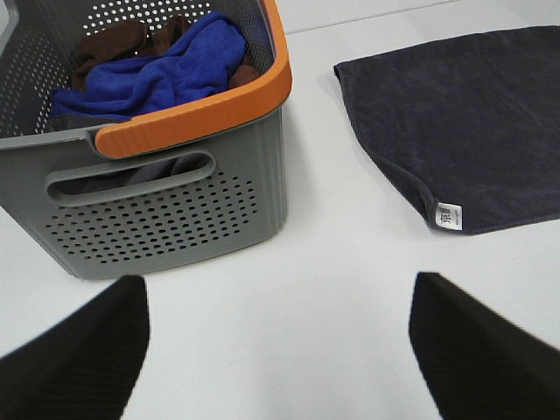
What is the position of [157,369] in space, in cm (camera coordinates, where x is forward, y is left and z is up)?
(36.4, 10.1, -15.0)

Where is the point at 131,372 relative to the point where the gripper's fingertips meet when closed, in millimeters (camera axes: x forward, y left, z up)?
(-13, 36, -13)

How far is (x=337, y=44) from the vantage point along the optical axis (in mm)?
678

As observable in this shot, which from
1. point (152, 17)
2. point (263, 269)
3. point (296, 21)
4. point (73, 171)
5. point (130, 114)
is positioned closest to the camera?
point (73, 171)

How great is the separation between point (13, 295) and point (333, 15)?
62.0cm

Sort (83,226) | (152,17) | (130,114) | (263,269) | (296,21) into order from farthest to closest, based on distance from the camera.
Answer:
1. (296,21)
2. (152,17)
3. (130,114)
4. (263,269)
5. (83,226)

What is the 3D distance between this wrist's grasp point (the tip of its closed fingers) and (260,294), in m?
0.289

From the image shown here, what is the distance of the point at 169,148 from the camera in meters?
0.305

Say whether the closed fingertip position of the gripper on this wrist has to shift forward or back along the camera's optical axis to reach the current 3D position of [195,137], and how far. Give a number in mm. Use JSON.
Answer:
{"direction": "forward", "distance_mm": 176}

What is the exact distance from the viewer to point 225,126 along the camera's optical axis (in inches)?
11.80

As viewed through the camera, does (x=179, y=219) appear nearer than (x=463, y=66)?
Yes

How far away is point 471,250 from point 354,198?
0.124 meters

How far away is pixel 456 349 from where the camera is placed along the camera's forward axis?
0.096 m

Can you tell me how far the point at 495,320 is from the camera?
3.60 inches

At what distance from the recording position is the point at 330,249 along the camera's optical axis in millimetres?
428

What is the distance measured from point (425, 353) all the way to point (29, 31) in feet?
1.794

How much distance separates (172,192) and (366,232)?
202 millimetres

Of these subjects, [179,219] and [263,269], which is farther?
[263,269]

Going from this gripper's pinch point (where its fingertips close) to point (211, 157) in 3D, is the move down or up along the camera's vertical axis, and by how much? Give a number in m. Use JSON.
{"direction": "up", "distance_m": 0.056}

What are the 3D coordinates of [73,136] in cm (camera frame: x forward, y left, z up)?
(27.9, 13.1, 3.4)

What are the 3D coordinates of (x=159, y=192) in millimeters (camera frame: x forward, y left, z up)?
(338, 93, -2)

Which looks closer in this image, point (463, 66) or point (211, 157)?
point (211, 157)

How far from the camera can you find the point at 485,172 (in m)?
0.473

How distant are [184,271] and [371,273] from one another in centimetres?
18.1

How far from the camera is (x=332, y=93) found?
1.960 feet

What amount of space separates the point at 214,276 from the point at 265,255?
0.053 m

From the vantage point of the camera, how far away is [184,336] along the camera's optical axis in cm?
38.2
